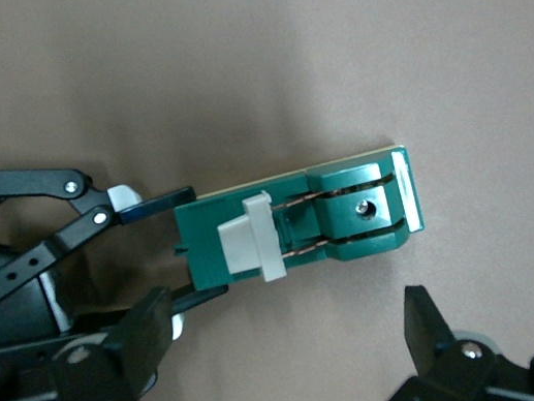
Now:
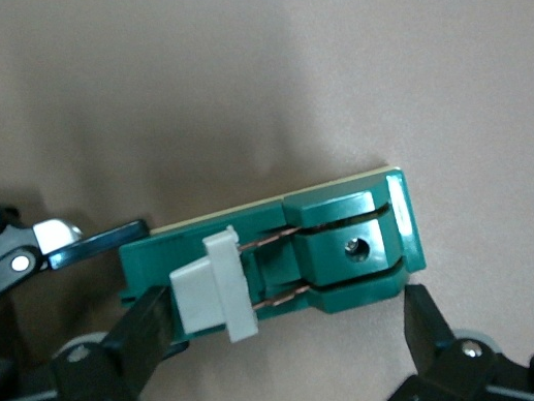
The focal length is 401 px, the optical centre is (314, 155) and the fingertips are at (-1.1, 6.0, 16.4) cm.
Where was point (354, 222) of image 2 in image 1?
[364, 188]
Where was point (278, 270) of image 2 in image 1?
[302, 228]
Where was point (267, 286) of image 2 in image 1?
[292, 240]
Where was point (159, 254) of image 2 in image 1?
[206, 213]
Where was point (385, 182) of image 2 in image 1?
[390, 156]
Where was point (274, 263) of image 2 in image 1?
[298, 221]
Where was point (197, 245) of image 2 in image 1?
[236, 206]
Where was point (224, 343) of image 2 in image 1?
[258, 284]
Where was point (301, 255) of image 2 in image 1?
[320, 215]
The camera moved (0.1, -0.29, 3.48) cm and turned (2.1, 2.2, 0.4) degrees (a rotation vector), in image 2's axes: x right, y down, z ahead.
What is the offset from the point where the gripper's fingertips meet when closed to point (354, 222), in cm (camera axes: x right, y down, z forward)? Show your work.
Match in image 1: (364, 188)
Lens distortion: small
With the camera's turn undone = (364, 188) rotated by (-2.1, -2.2, -0.4) degrees = (349, 202)
Parallax in y = 202 − 222 = -20 px
Pixels from centre = 202 − 155 = 47 px
Depth = (focal length × move down − pixels from centre × move ahead) ÷ parallax = (401 × (-0.29) − 47 × 3.48) ÷ (-20) = (-116.29 − 163.56) ÷ (-20) = -279.85 ÷ (-20) = 14.0 cm
Right of the camera = (x − centre x) × depth ÷ focal length = (354 − 314) × 14.0 ÷ 401 = 1.4 cm
Down from the camera = (y − centre y) × depth ÷ focal length = (222 − 155) × 14.0 ÷ 401 = 2.3 cm
Offset = (right, down, depth) − fingertips = (1.4, 2.3, 14.0) − (-1.1, 6.0, 16.4) = (2.5, -3.7, -2.4) cm
Between the fingers? no
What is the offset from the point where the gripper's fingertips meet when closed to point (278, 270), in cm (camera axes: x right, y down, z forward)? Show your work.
Match in image 1: (302, 228)
Lens distortion: small
With the camera's turn undone = (302, 228) rotated by (-2.1, -2.2, -0.4) degrees = (287, 244)
Parallax in y = 244 − 270 = -26 px
Pixels from centre = 244 − 155 = 89 px
Depth = (focal length × move down − pixels from centre × move ahead) ÷ parallax = (401 × (-0.29) − 89 × 3.48) ÷ (-26) = (-116.29 − 309.72) ÷ (-26) = -426.01 ÷ (-26) = 16.4 cm
Right of the camera = (x − centre x) × depth ÷ focal length = (278 − 314) × 16.4 ÷ 401 = -1.5 cm
Down from the camera = (y − centre y) × depth ÷ focal length = (270 − 155) × 16.4 ÷ 401 = 4.7 cm
Offset = (right, down, depth) − fingertips = (-1.5, 4.7, 16.4) − (-1.1, 6.0, 16.4) = (-0.4, -1.3, 0.0) cm
Between the fingers? maybe
